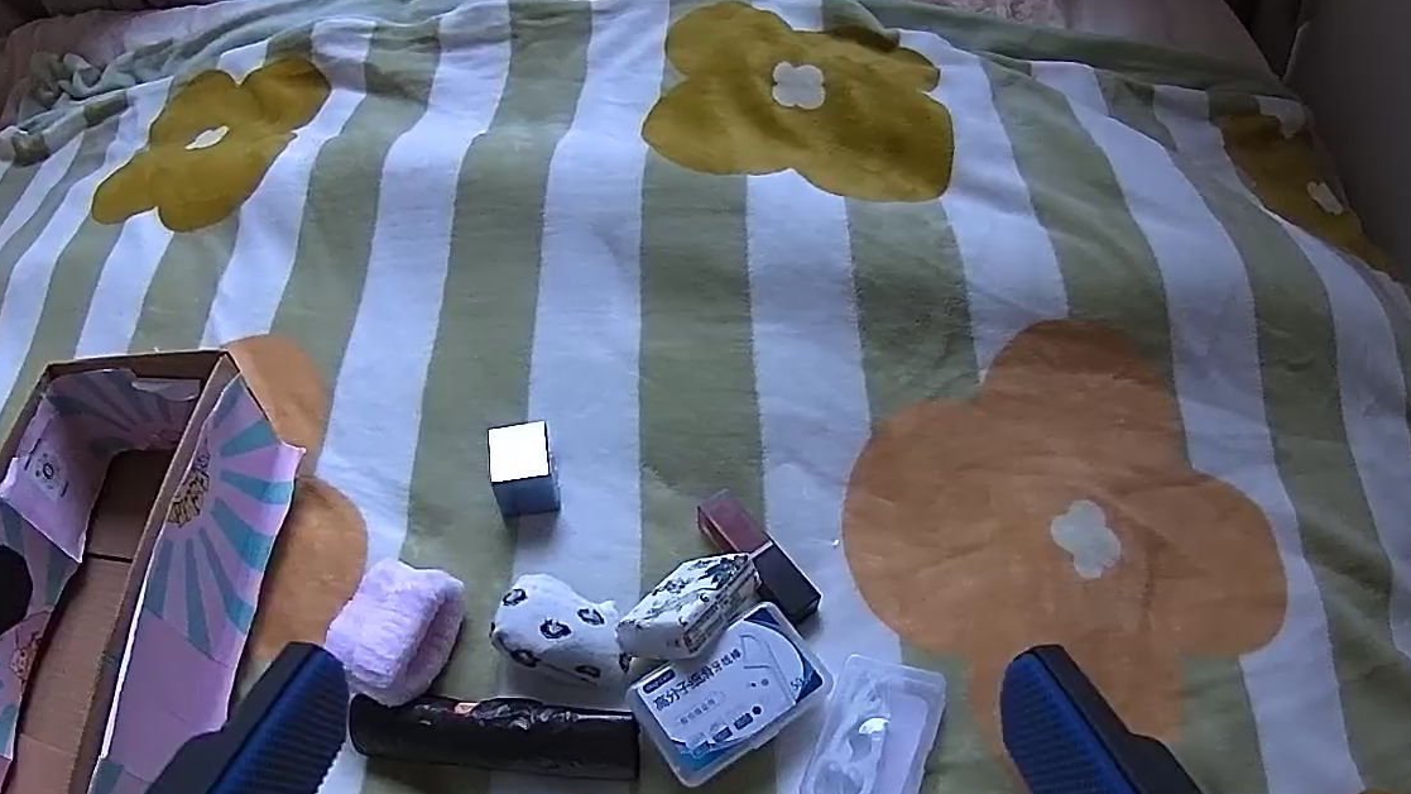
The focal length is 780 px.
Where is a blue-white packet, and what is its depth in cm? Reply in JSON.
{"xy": [728, 696], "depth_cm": 33.0}
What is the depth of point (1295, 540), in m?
0.344
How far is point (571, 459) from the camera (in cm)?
43.3
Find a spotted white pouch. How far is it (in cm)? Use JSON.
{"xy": [553, 629], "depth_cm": 34.7}
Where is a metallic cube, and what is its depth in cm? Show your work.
Pixel: (522, 468)
Opposite edges: (514, 425), (531, 516)
Size in the image = sqrt((531 - 514)^2 + (516 - 425)^2) = 93 px
Real size: about 4.9 cm
Distance = focal length * real size / size in the image = 780 * 4.9 / 93 = 41.1 cm
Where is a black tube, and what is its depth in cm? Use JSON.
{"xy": [497, 733], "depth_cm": 33.1}
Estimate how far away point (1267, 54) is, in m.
0.634
